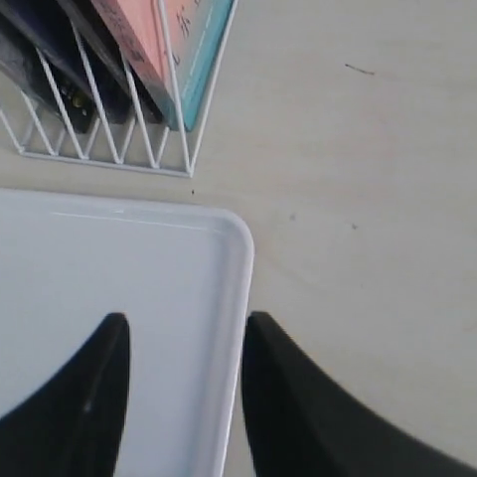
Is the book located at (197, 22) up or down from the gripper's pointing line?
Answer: up
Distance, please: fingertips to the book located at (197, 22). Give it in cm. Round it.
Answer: 28
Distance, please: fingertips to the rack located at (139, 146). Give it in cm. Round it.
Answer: 29
